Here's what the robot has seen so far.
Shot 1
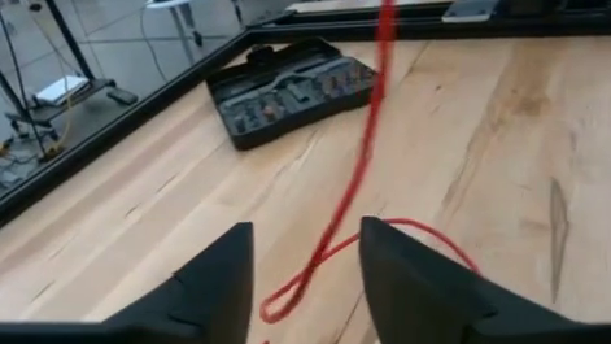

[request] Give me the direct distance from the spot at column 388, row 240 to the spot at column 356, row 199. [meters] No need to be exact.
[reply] About 0.21 metres, straight-line.
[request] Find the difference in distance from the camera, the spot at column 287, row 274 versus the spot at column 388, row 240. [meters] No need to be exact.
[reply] 0.17 metres farther.
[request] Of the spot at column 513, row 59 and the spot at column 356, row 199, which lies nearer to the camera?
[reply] Closer: the spot at column 356, row 199
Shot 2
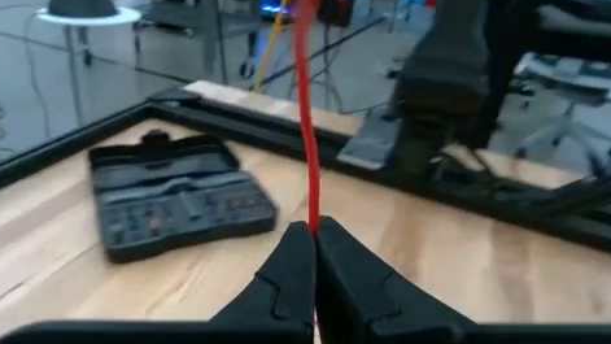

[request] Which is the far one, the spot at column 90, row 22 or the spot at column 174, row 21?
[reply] The spot at column 174, row 21.
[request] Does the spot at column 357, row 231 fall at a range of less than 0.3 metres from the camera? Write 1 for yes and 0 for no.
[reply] 0
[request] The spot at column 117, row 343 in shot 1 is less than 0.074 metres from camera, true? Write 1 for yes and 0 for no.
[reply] 1
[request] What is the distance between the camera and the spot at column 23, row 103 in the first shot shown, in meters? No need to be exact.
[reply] About 2.47 metres.
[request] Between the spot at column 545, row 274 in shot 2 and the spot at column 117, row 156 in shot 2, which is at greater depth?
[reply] The more distant is the spot at column 117, row 156 in shot 2.
